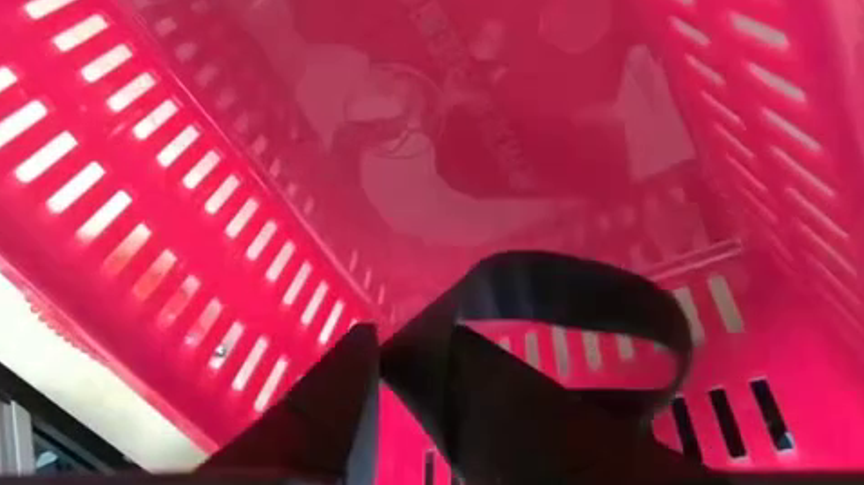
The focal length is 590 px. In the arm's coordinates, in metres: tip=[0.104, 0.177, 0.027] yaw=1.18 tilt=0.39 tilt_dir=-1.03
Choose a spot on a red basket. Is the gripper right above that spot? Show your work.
Red basket: at (238, 199)
Going straight down, the gripper lands at: (447, 229)
Gap right in the picture ≈ -0.047 m
Gap up in the picture ≈ 0.009 m
Picture right, in the arm's axes = (cos(yaw), sin(yaw)) = (cos(1.18), sin(1.18)) = (0.381, 0.925)
Picture up, in the arm's axes = (-sin(yaw), cos(yaw)) = (-0.925, 0.381)
Move = gap right × picture right + gap up × picture up = -0.047 × (0.381, 0.925) + 0.009 × (-0.925, 0.381) = (-0.026, -0.040) m
Target = tip + move = (0.104, 0.177) + (-0.026, -0.040) = (0.078, 0.137) m
Length of the move = √((-0.026)² + (-0.040)²) = 0.048 m
Lined up (within 0.02 m)? 0.048 ≥ 0.02, so no
